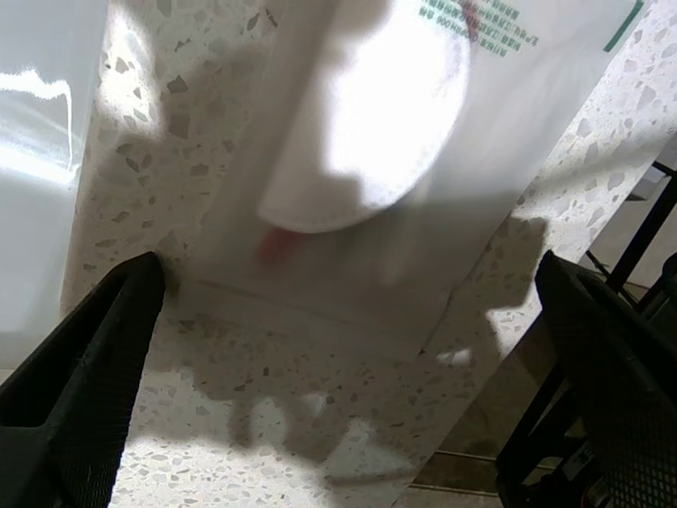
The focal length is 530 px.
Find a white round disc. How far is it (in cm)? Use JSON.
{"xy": [372, 122], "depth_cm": 11.4}
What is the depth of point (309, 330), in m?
0.15
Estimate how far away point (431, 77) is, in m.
0.11
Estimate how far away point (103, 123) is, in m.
0.11
